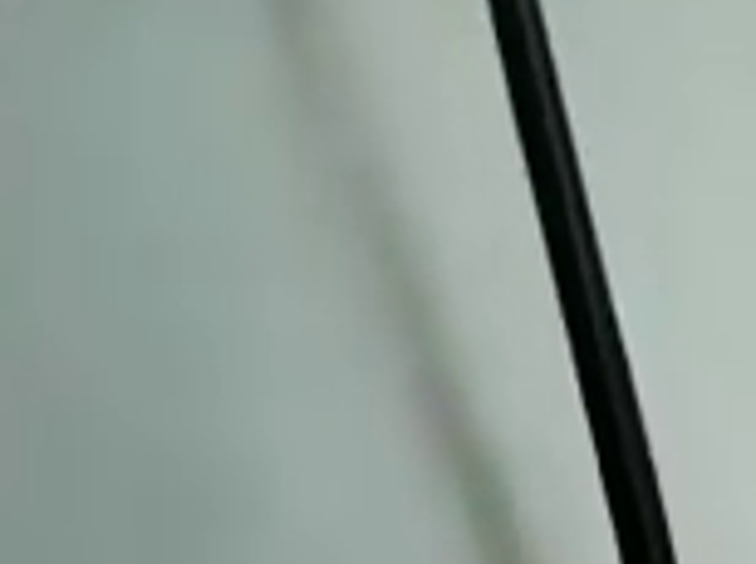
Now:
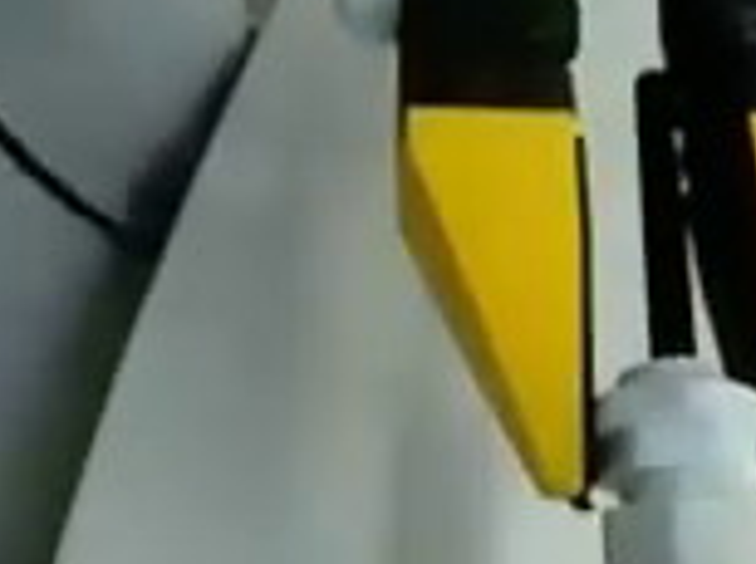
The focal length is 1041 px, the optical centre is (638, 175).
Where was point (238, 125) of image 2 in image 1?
out of view
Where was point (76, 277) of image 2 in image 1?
out of view
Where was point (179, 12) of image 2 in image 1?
out of view
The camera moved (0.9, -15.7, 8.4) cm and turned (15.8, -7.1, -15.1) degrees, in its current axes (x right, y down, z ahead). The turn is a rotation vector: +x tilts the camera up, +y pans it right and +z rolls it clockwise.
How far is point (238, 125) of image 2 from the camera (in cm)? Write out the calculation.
In image 1: out of view, so can't triangulate
Depth by eye ~ 30.5 cm
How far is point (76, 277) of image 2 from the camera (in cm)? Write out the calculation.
In image 1: out of view, so can't triangulate
Depth by eye ~ 24.6 cm
